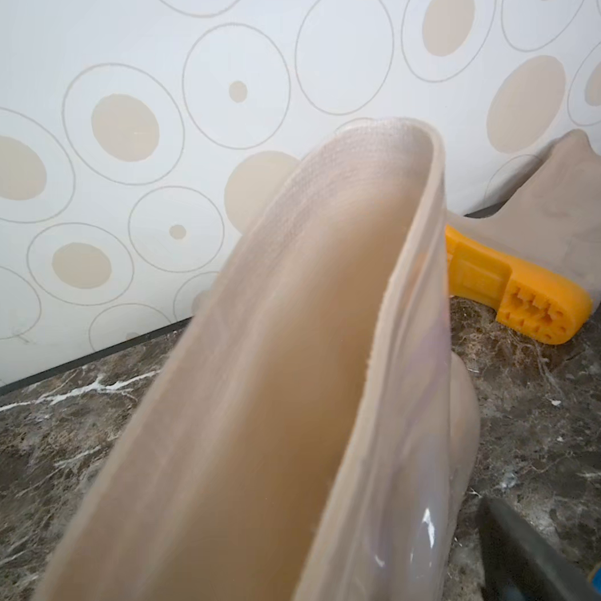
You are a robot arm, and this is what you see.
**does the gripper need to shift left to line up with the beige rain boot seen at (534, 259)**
no

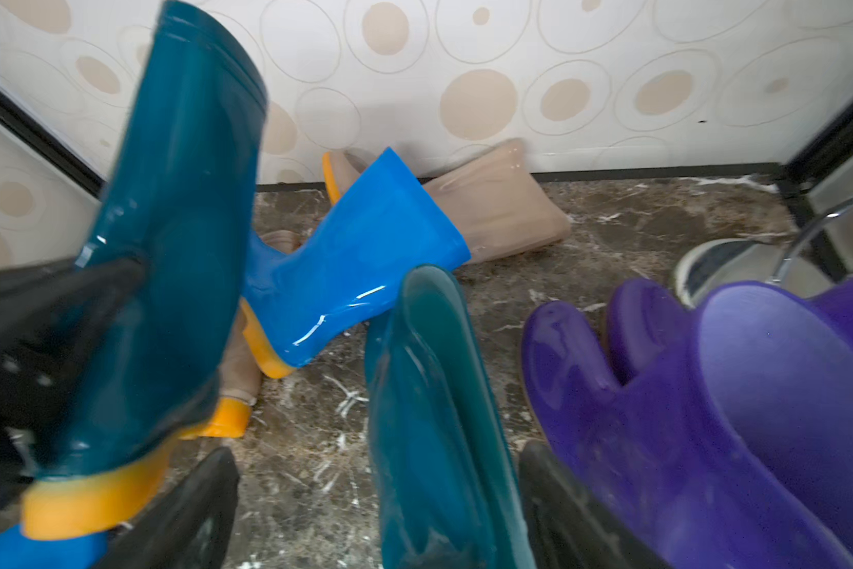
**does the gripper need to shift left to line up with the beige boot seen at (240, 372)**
yes

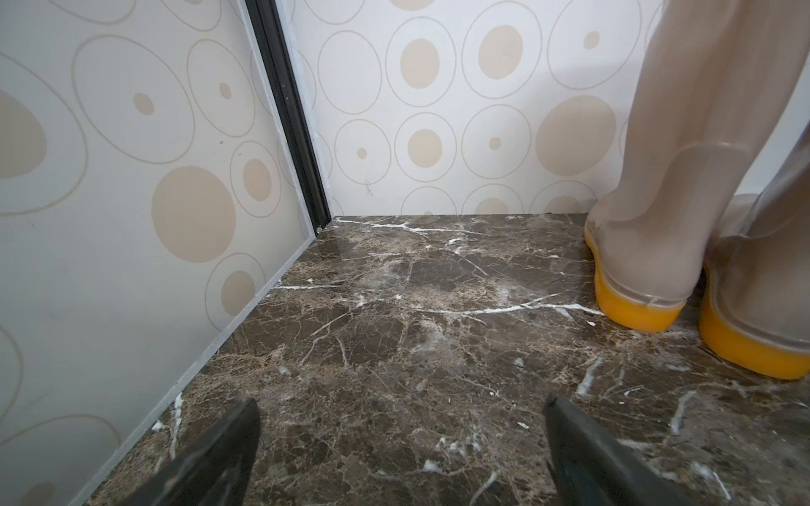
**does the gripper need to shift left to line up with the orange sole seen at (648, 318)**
no

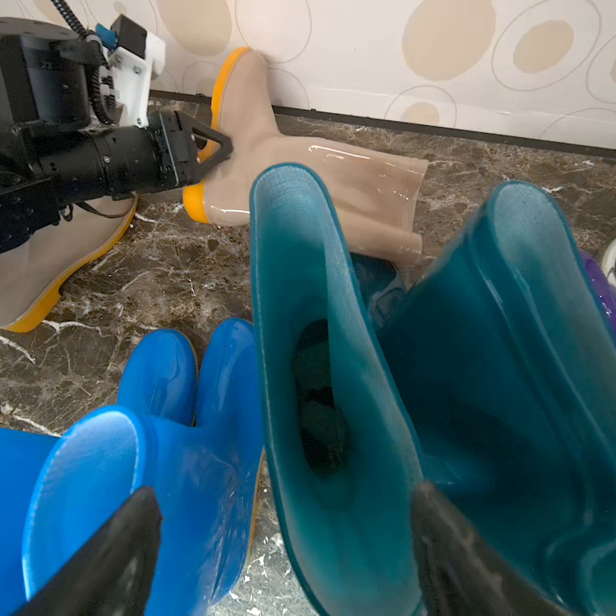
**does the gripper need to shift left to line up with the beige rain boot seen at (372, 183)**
no

